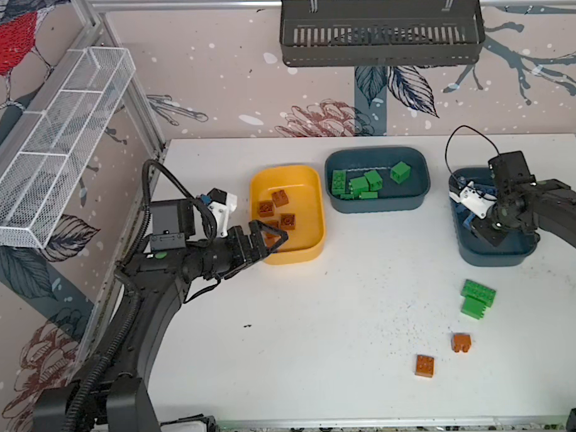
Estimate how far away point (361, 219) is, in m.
1.077
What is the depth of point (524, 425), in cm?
80.9
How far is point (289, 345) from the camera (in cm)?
91.2
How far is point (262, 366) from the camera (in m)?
0.879
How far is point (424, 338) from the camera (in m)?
0.897
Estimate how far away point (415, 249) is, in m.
1.018
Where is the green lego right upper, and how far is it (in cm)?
(477, 291), 94.2 cm
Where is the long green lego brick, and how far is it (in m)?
(339, 176), 1.144 m
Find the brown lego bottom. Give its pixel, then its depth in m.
(425, 365), 0.840 m
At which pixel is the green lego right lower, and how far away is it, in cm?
(472, 307), 92.6 cm
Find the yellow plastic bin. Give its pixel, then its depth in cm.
(290, 198), 110.9 cm
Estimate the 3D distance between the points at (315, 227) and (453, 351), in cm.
39.6
